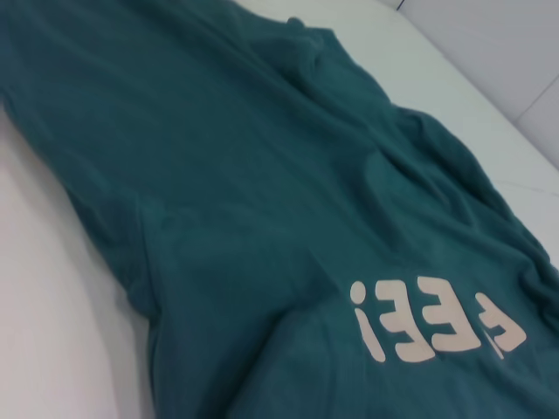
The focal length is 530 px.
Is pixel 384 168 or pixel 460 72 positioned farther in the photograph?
pixel 460 72

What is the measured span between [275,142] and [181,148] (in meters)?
0.10

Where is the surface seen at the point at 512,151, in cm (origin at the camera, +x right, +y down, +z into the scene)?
(36.0, -9.4, 81.1)

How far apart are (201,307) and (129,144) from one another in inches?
5.00

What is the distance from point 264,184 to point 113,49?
15.1 cm

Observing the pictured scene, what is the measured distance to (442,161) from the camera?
565mm

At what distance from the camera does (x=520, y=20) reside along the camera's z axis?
0.96 m

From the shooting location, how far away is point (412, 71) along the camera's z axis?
0.85 m

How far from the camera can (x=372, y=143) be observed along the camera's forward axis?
1.525 ft

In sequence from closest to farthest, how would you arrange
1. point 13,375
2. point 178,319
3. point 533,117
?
point 13,375 → point 178,319 → point 533,117

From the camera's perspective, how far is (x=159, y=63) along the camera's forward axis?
16.15 inches

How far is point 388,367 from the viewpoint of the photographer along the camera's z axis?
0.29 metres

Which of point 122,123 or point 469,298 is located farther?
point 469,298

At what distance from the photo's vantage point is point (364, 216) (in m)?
0.40

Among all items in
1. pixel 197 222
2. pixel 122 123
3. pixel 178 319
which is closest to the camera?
pixel 178 319

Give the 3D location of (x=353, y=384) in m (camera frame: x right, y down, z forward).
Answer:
(0.036, 0.077, 0.240)

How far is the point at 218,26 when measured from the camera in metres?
0.50

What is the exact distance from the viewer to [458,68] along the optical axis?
3.453ft

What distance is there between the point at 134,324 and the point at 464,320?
0.776ft

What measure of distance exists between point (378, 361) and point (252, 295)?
0.09 metres

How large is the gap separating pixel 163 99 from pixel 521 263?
0.33 m

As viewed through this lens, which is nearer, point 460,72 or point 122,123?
point 122,123

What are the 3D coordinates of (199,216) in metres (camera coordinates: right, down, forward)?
(-0.040, 0.002, 0.287)
